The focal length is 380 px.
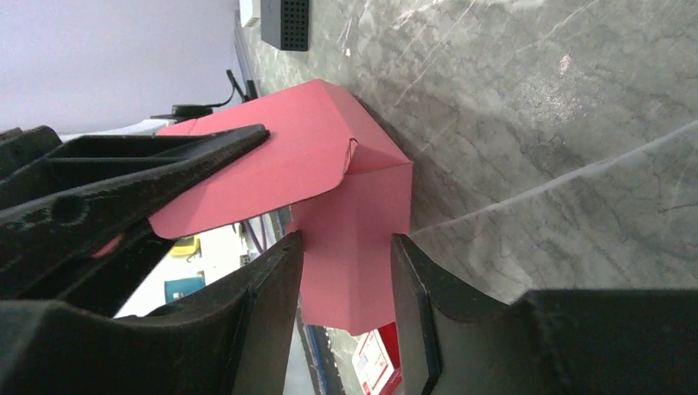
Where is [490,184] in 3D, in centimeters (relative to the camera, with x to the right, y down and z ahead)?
(5.8, -0.5, 15.1)

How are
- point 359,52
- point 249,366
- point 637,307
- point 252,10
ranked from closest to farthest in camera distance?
point 637,307 < point 249,366 < point 359,52 < point 252,10

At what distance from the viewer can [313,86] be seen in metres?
0.214

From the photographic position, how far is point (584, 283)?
11.7 cm

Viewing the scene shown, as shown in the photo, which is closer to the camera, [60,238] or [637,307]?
[637,307]

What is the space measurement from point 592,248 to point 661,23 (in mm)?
64

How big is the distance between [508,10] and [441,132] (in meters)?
0.060

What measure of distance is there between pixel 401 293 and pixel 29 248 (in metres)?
0.101

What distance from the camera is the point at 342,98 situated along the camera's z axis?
0.689ft

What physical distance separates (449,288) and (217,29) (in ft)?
2.688

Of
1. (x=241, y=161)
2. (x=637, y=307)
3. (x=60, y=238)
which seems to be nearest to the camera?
(x=637, y=307)

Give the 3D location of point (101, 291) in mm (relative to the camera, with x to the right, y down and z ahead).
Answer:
(-76, 29, 117)

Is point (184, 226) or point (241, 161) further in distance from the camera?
point (241, 161)

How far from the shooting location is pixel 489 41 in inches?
5.61

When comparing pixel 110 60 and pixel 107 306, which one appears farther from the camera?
pixel 110 60

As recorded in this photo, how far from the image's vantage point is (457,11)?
158mm

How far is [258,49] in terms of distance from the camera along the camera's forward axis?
580mm

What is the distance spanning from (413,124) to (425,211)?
0.047 metres

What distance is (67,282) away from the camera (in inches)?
4.35

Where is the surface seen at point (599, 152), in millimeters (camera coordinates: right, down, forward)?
(74, -13, 108)

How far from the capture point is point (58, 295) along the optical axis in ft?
0.352

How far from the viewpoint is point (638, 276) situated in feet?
0.333

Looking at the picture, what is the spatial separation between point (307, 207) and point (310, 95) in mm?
76
